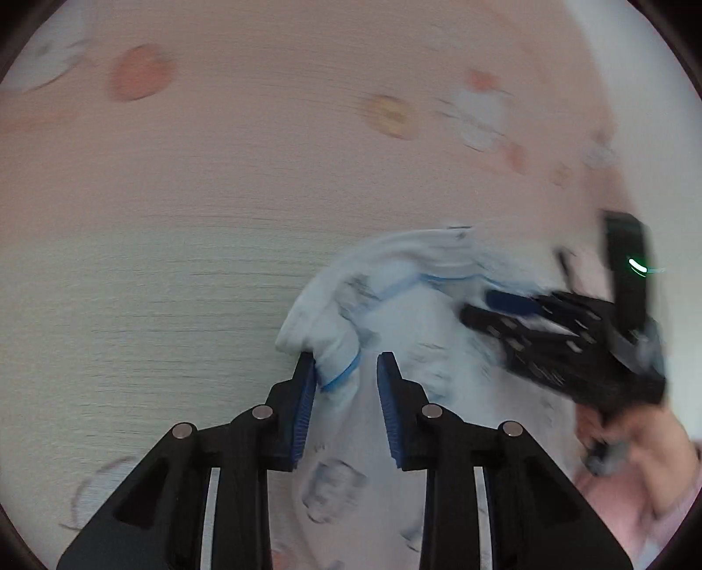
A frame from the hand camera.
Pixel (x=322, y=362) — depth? From where the picture was taken, pixel (x=322, y=362) is about 0.127 metres away.
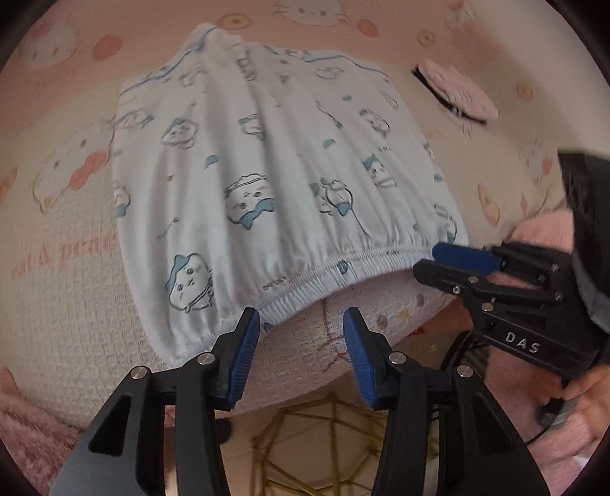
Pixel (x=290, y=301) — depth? From where the picture was taken, pixel (x=290, y=301) is about 0.153 metres away.
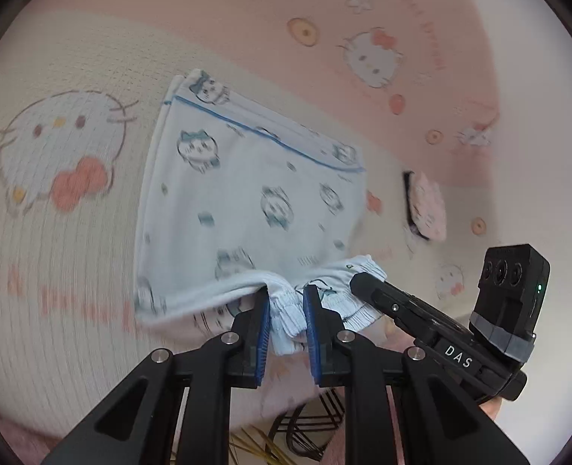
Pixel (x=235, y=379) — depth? From where the picture was taken, pixel (x=235, y=379) is about 0.061 metres away.
